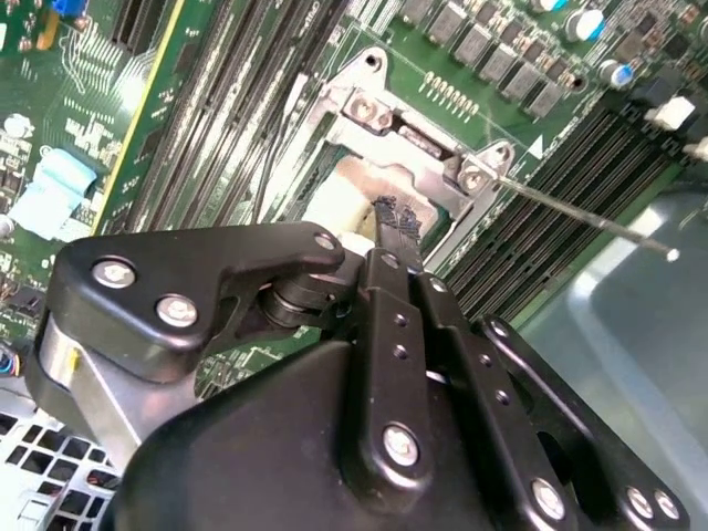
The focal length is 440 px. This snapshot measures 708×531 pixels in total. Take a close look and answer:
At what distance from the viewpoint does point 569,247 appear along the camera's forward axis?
0.573 feet

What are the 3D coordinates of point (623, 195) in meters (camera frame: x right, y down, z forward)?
(0.101, -0.025, 0.162)

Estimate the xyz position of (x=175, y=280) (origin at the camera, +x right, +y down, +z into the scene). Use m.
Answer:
(-0.030, 0.003, 0.075)

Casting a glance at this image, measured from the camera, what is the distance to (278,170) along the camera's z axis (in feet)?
0.52

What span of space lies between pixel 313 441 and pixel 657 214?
16.8cm

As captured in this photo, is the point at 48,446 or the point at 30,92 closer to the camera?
the point at 30,92

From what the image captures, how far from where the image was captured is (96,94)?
146 mm

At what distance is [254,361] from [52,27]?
0.487 ft

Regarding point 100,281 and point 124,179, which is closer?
point 100,281

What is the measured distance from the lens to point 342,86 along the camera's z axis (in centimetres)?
14.4

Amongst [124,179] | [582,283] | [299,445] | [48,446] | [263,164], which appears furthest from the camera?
[48,446]

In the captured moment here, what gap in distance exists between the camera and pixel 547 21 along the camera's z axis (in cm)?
13.5

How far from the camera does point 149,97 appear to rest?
0.12m

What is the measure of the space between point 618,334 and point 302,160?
0.429ft

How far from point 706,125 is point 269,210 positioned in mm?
148

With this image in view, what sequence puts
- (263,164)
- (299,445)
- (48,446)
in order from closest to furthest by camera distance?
(299,445)
(263,164)
(48,446)

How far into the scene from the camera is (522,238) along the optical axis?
6.71 inches

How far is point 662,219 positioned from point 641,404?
73 mm

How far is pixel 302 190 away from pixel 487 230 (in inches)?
2.92

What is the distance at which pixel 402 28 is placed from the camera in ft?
0.45

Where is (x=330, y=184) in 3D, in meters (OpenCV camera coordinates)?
(-0.008, -0.028, 0.155)

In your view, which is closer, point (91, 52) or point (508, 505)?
point (508, 505)

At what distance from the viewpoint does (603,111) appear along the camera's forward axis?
14.5 cm
